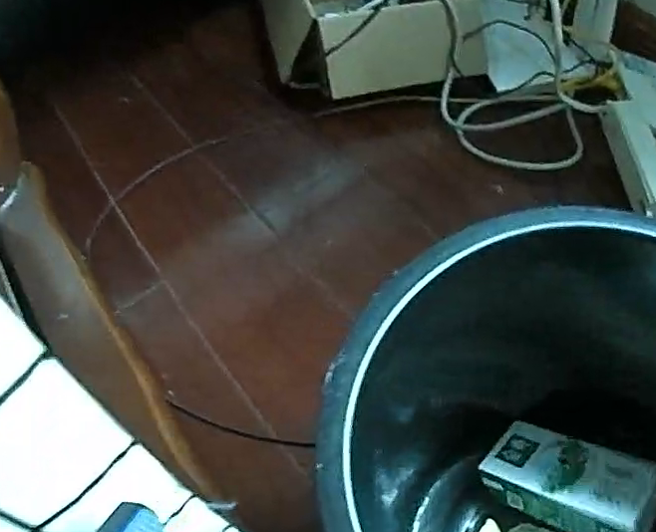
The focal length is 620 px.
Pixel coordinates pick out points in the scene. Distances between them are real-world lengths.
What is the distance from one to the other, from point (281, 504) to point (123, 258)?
31.4 cm

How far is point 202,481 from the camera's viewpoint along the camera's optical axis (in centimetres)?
37.2

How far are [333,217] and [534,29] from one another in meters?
0.361

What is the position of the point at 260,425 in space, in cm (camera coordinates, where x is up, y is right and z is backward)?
(-13.1, -5.8, -49.2)

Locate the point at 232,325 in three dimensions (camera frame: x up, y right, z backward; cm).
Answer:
(-5.3, -8.8, -55.4)

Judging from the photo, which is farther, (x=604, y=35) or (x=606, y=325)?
(x=604, y=35)

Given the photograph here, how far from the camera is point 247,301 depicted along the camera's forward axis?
1.866 feet

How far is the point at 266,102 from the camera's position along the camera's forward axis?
741 millimetres

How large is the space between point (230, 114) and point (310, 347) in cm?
34.6

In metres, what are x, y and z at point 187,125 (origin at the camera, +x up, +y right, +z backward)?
(0.176, -0.176, -0.735)

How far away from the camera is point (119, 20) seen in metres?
0.941

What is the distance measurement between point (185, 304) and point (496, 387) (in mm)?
316

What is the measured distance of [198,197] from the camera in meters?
0.657

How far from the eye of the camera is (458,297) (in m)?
0.294

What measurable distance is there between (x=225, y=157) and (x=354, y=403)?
50.6cm

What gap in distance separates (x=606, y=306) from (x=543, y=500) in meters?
0.148

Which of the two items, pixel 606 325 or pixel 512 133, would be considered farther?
pixel 512 133

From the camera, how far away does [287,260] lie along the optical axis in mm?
592

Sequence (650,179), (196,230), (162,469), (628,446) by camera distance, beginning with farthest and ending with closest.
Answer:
(196,230)
(650,179)
(628,446)
(162,469)

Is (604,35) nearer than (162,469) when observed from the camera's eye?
No

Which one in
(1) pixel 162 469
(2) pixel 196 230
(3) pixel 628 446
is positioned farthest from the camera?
(2) pixel 196 230

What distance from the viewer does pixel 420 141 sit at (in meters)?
0.667

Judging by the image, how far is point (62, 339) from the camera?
0.455 metres
